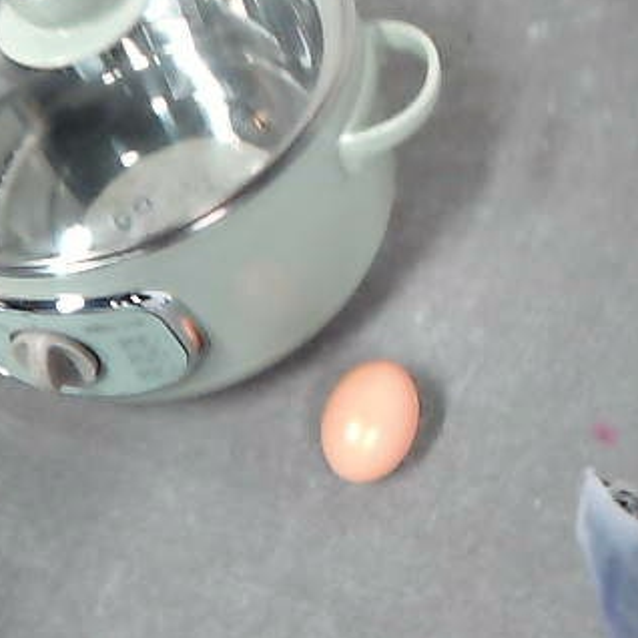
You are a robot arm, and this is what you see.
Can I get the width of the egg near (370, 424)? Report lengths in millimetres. It's about 44 millimetres across.
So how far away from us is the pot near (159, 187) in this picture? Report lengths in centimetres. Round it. Approximately 51 centimetres.
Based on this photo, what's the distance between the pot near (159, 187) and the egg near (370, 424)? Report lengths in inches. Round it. That's roughly 8 inches.
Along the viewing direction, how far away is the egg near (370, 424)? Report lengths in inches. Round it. That's 16 inches.
